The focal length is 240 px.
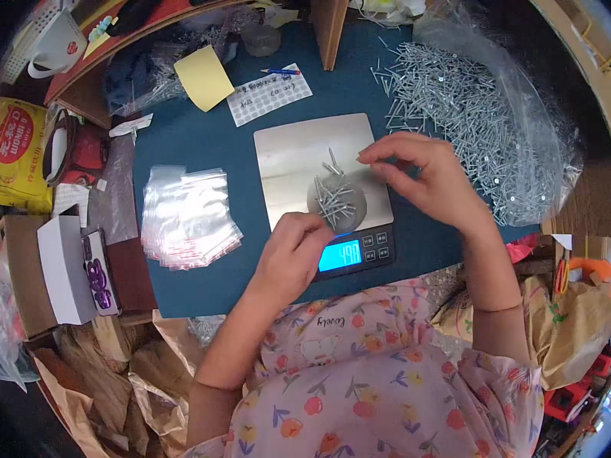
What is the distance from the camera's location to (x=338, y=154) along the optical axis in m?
0.292

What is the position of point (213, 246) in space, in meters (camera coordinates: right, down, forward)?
(-0.133, 0.026, 0.323)

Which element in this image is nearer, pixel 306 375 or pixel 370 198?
pixel 306 375

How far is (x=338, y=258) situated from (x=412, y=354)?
164 millimetres

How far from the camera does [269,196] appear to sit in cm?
29.3

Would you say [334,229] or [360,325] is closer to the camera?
[334,229]

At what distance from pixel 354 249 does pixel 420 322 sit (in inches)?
8.57

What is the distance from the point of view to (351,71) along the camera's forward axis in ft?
1.073

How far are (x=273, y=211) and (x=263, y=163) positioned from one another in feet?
0.212

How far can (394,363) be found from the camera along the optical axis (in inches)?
8.91

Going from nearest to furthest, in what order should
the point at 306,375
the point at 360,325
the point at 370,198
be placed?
the point at 306,375
the point at 370,198
the point at 360,325

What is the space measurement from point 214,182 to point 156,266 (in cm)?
16.8

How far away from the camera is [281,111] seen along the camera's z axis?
0.325 m

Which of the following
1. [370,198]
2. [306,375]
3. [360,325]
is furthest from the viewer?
[360,325]

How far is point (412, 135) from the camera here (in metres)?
0.185

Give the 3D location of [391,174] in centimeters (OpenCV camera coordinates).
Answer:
(8.1, -5.2, 20.9)

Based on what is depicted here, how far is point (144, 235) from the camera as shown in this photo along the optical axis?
321 millimetres

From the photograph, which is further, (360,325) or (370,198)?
(360,325)

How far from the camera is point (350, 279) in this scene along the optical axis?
33.2 centimetres

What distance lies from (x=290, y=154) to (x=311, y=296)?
0.680 feet

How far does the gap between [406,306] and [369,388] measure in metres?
0.196

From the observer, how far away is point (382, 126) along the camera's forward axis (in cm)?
32.5

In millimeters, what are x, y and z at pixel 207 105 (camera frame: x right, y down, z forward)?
(-156, -190, 306)
